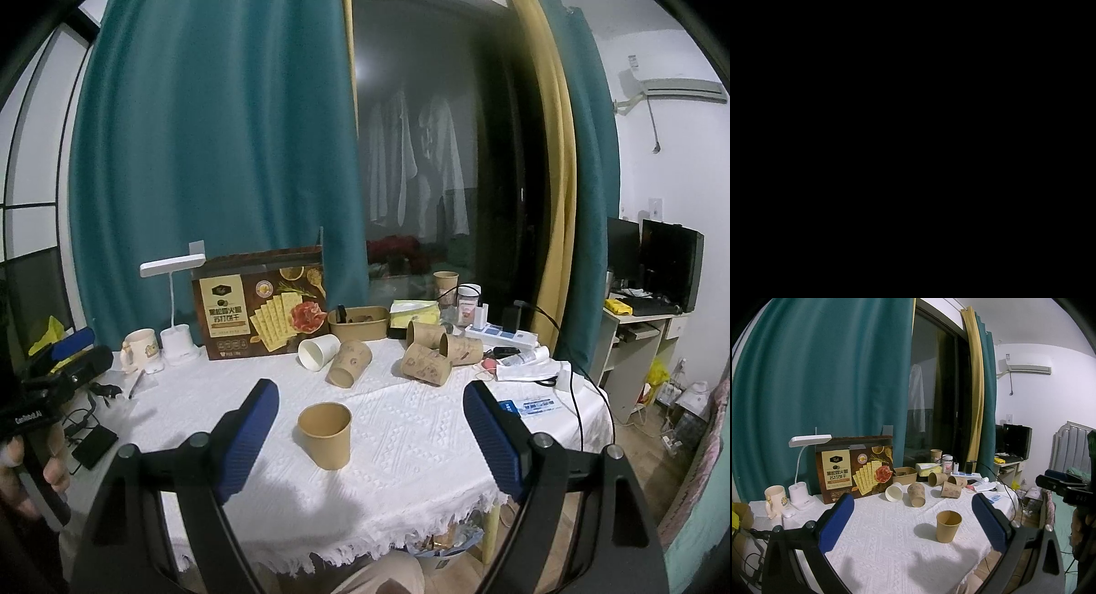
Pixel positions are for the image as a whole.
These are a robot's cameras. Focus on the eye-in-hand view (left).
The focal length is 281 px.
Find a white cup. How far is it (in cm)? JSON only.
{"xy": [318, 351], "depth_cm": 60.8}
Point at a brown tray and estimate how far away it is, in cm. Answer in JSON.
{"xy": [356, 327], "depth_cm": 72.7}
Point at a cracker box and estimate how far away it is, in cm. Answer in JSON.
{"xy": [263, 309], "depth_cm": 64.6}
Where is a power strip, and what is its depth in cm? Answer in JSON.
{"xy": [500, 335], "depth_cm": 65.1}
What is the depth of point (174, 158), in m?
0.544
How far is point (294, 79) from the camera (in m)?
0.559
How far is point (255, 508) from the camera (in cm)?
27.1
